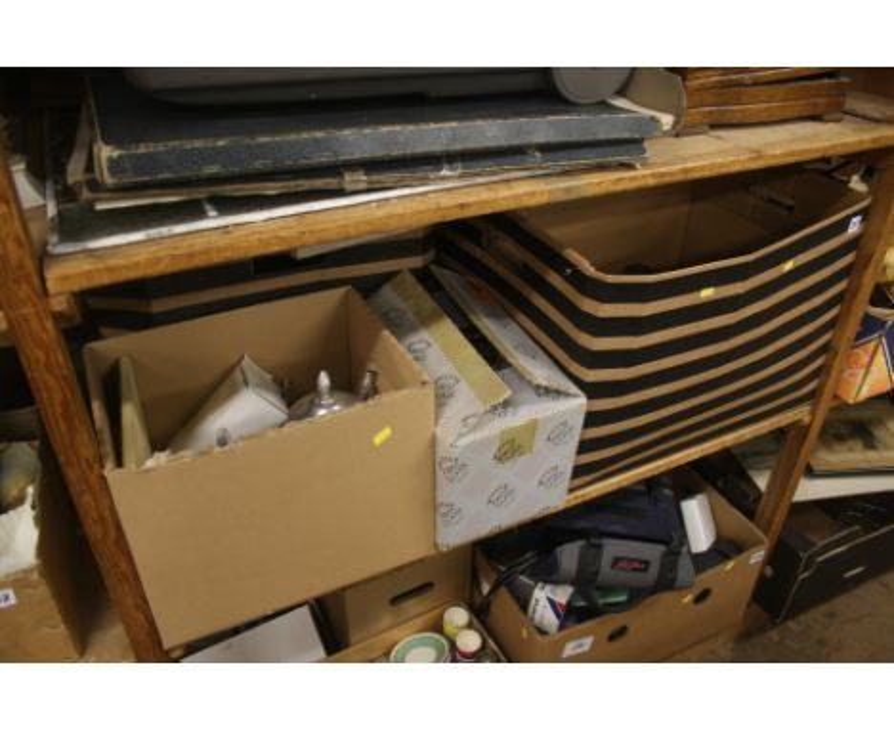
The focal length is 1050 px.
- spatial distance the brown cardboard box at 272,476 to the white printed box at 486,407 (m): 0.30
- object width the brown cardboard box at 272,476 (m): 0.41
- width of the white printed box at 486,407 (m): 0.19
